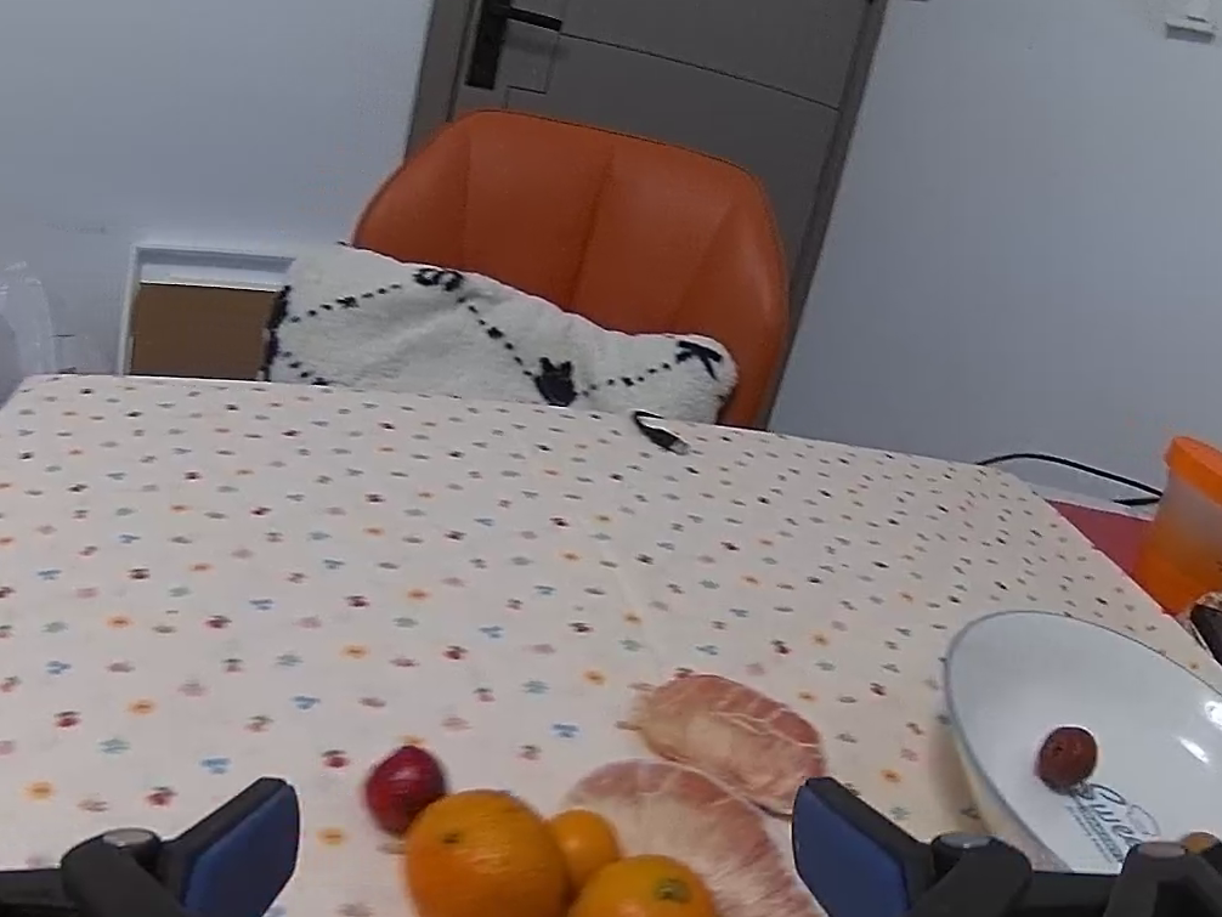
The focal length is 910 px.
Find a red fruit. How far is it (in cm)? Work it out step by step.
Position in the image: (405, 784)
Endpoints: (370, 815), (434, 757)
Apparent size = √((434 - 370)² + (815 - 757)²) = 86 px
Actual size ≈ 2.5 cm
Depth = focal length · actual size / apparent size = 910 · 2.5 / 86 = 26.5 cm
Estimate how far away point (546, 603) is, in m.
0.377
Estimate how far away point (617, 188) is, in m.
0.959
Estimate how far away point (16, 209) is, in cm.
140.4
